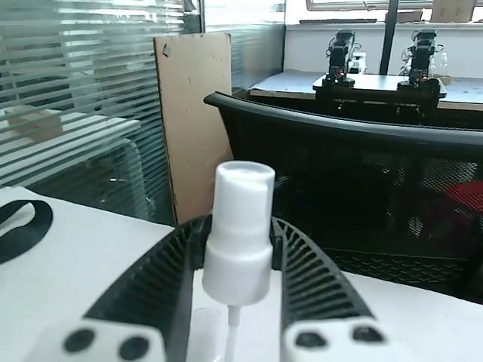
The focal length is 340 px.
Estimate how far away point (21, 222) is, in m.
0.579
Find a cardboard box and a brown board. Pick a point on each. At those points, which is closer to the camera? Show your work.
Cardboard box: at (38, 124), depth: about 80.0 cm
Brown board: at (193, 62), depth: about 90.9 cm
Compare the depths: 80.0 < 90.9
Closer to the camera: cardboard box
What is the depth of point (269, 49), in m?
1.790
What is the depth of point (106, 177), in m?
1.009
